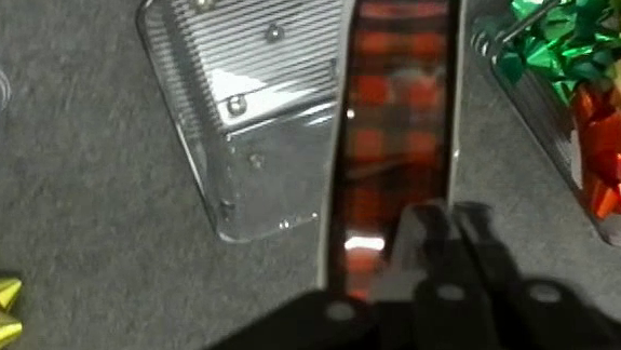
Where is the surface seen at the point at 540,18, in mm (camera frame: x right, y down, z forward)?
(100, -68, 343)

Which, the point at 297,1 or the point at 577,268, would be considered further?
the point at 577,268

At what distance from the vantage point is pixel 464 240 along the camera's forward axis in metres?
0.150

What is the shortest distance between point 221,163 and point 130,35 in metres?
0.072

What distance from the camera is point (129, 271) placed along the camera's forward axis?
387mm

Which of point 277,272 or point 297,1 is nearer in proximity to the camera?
point 297,1

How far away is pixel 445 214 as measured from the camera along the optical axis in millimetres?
161

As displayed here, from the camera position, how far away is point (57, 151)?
13.93 inches

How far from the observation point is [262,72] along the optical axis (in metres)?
0.355

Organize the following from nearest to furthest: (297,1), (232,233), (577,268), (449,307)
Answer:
(449,307), (297,1), (232,233), (577,268)

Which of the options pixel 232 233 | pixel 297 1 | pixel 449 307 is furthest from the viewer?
pixel 232 233

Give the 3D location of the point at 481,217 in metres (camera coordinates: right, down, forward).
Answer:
(0.035, 0.009, 0.161)

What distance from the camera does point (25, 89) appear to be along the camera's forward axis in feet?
1.113

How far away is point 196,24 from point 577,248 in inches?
9.57

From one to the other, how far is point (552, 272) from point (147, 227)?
0.223m

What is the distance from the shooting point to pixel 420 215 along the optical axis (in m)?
0.163

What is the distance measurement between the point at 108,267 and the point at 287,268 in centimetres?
8.8

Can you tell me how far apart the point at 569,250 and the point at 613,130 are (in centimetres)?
11.1

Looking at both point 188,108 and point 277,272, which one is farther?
point 277,272

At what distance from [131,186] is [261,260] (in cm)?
7.6

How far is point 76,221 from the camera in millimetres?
370

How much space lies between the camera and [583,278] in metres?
0.447

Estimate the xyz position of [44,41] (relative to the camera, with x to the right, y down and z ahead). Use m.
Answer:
(-0.111, -0.056, 0.333)
